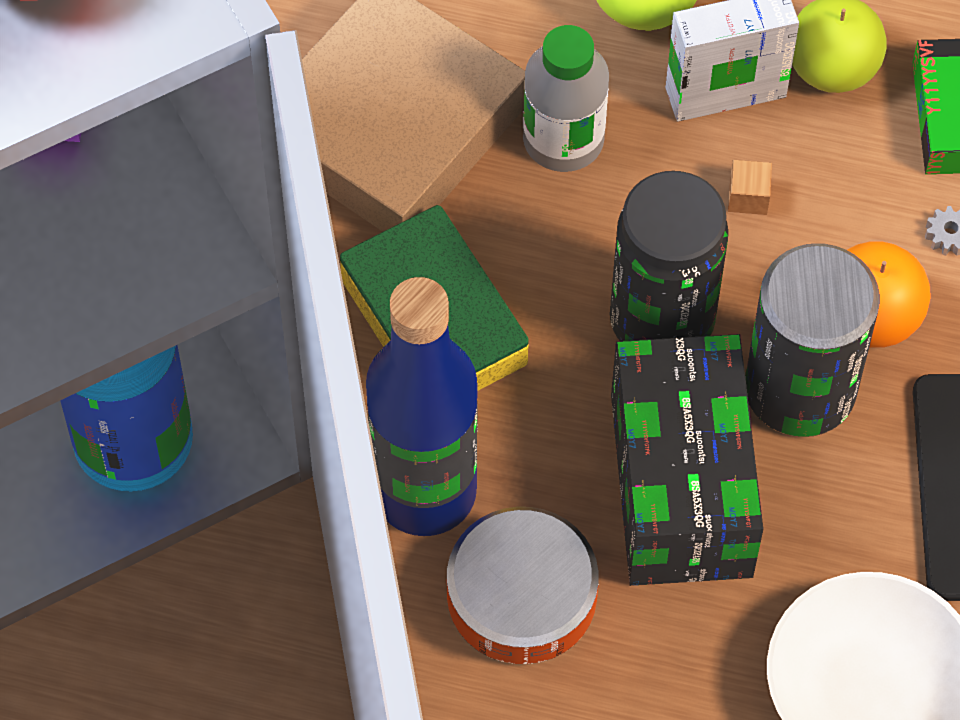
What is the distance between the camera and the box at pixel (686, 460)?
1.74 meters
How far back from the lens is the gear at pixel (940, 233)?
1.88 meters
depth of the spot at (444, 623)
1.77 meters
What depth would a depth sensor at the camera report for the spot at (214, 452)?
1.80 meters
